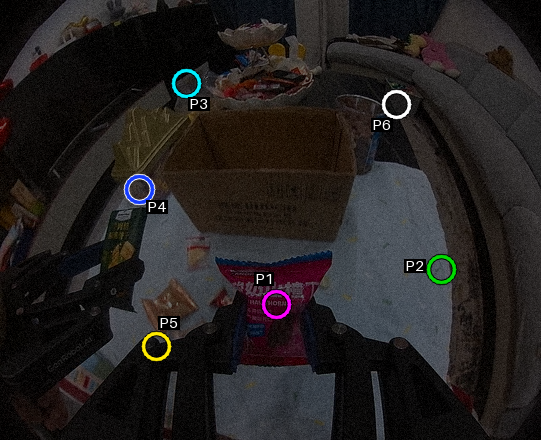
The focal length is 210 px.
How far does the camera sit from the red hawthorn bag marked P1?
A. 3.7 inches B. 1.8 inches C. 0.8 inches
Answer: A
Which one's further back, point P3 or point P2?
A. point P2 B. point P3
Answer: B
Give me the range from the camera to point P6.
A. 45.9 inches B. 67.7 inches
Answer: A
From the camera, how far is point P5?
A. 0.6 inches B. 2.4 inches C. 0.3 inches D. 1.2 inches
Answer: B
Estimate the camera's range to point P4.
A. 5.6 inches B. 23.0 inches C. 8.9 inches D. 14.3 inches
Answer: D
